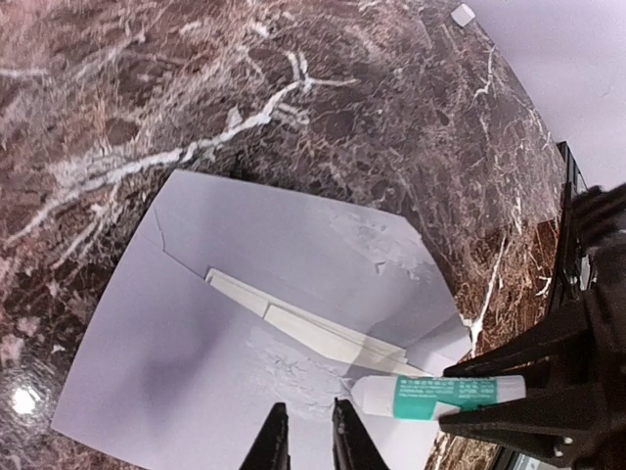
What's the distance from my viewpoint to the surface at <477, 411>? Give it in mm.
The camera is 123 mm from the surface at <477, 411>.

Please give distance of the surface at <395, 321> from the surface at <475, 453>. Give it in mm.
Somewhere around 159 mm.

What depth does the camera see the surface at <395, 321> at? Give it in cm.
19 cm from the camera.

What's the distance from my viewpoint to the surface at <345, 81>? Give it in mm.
The surface at <345, 81> sits about 213 mm away.

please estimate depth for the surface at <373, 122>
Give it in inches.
Its depth is about 9 in.

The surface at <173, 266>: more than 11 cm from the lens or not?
Yes.

